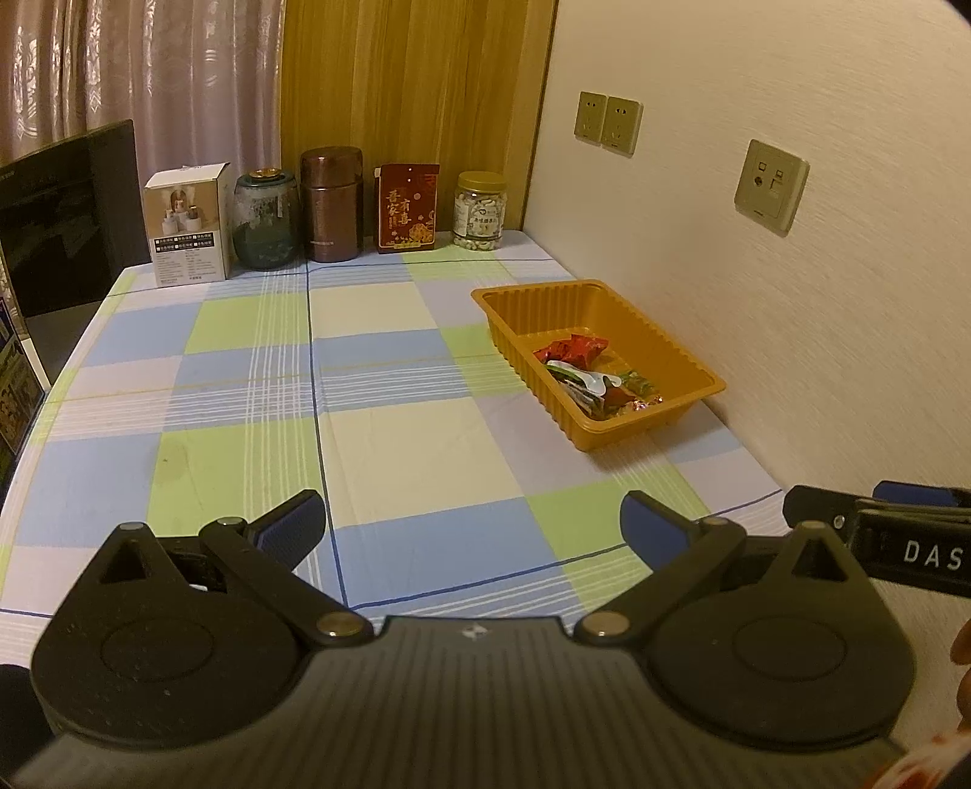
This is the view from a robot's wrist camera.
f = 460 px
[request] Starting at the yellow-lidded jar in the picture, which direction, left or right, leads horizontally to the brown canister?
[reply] Left
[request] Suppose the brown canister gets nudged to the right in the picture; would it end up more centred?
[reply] Yes
